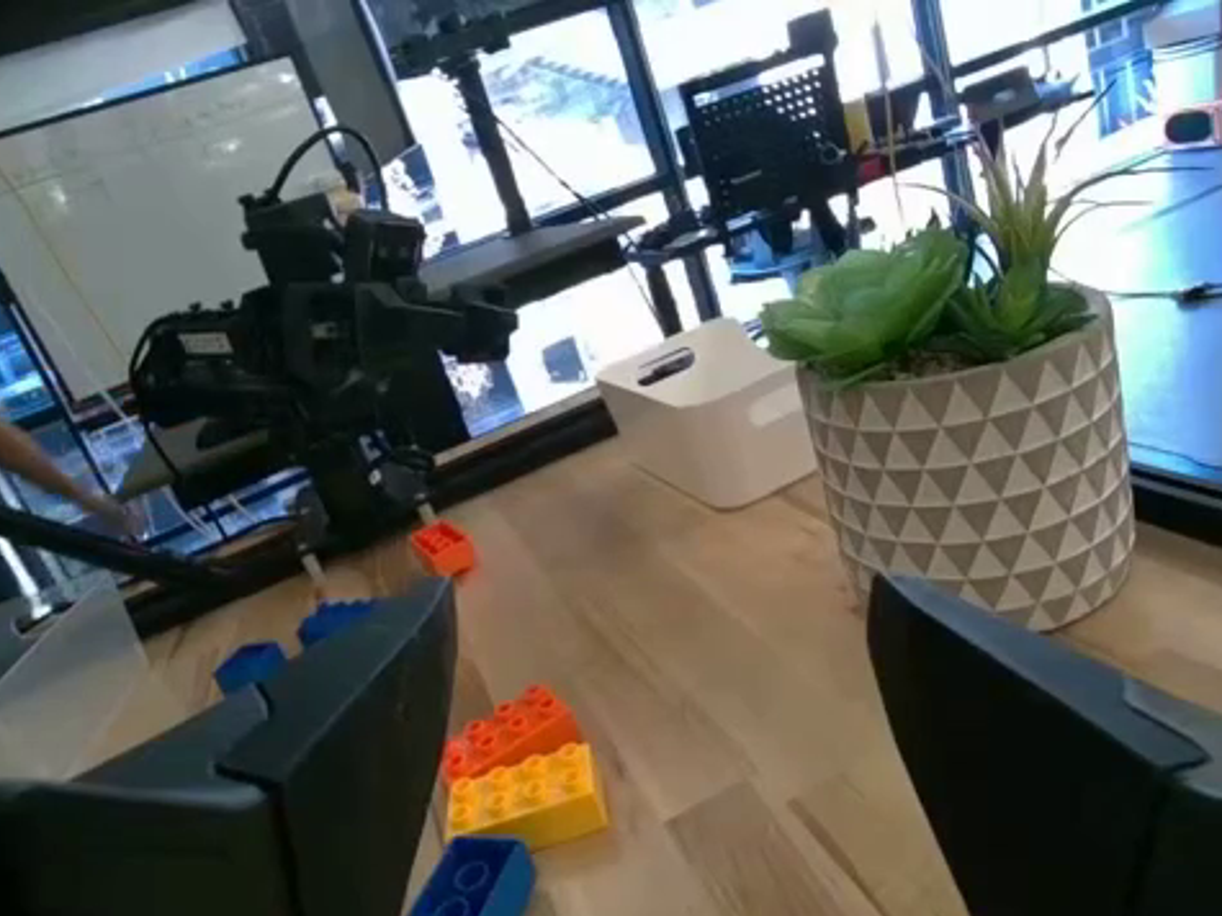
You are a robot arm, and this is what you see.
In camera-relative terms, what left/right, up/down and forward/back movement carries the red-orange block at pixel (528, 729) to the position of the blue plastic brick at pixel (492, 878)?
0.8cm left, 3.0cm down, 7.9cm back
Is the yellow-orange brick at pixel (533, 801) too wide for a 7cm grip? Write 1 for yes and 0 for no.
0
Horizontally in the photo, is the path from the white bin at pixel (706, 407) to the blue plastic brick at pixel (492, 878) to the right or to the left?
Left
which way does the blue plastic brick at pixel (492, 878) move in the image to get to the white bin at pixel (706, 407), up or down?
Up
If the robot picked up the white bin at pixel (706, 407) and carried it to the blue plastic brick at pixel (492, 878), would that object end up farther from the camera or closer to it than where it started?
Closer
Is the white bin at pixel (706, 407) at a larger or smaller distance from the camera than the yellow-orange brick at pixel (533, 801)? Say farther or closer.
Farther
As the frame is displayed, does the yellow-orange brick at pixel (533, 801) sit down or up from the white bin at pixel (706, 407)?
Down
